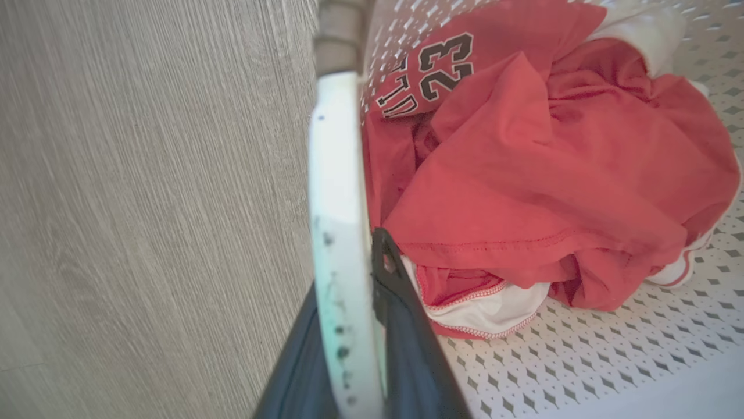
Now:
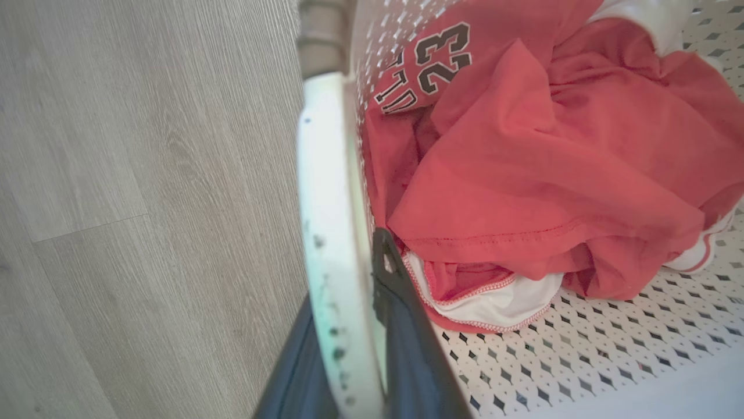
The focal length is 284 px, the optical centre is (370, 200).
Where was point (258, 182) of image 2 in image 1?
[203, 325]
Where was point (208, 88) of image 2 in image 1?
[113, 188]
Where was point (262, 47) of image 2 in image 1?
[199, 122]
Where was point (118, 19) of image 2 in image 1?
out of view
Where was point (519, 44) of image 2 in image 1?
moved
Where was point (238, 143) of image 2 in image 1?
[167, 271]
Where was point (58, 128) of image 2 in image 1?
out of view
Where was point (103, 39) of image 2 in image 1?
out of view
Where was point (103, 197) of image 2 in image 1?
out of view
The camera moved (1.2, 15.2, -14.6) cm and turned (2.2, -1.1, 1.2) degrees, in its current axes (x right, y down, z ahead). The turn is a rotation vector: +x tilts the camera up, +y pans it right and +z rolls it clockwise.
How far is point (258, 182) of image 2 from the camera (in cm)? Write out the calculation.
Same point in image 1: (203, 325)
Lens distortion: small
Without the rotation = (203, 325) rotated by (-2.2, 1.1, -1.2) degrees = (210, 340)
Disparity in y = 340 - 182 = 158 px
Pixels from centre = 340 - 200 = 140 px
Depth = (focal length * move down - pixels from centre * move ahead) / disparity = (284 * 15.2 - 140 * (-14.6)) / 158 = (4316.8 - (-2044)) / 158 = 6360.8 / 158 = 40.3 cm
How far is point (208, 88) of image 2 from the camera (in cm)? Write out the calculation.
Same point in image 1: (113, 188)
Lens distortion: too large to triangulate
Depth by eye ~ 37.2 cm
